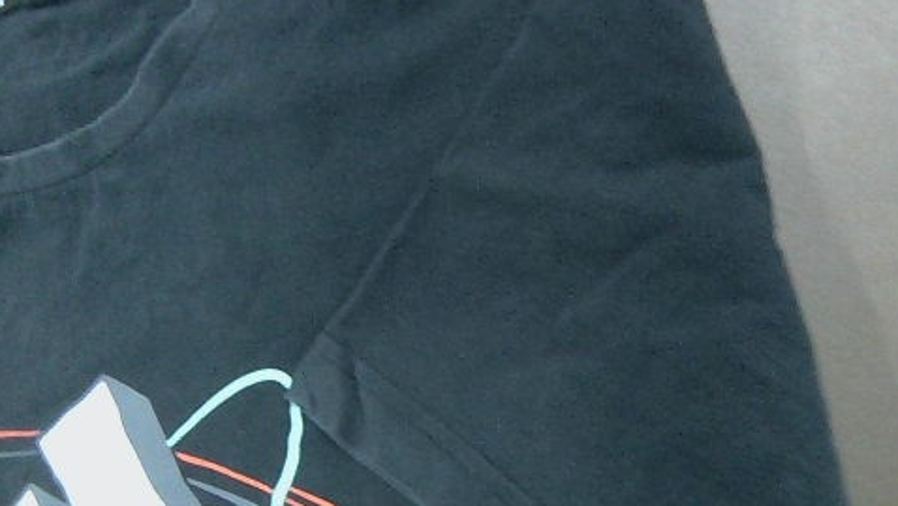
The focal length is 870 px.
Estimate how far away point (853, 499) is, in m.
0.235
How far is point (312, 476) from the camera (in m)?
0.283
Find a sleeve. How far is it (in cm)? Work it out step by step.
Location: (570, 354)
Opposite edges: (307, 412), (790, 283)
Apparent size = √((790 − 307)² + (412 − 283)²) = 500 px
Actual size ≈ 15.1 cm
Distance = focal length × actual size ÷ apparent size = 870 × 15.1 ÷ 500 = 26.3 cm
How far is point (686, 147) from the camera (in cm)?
23.9
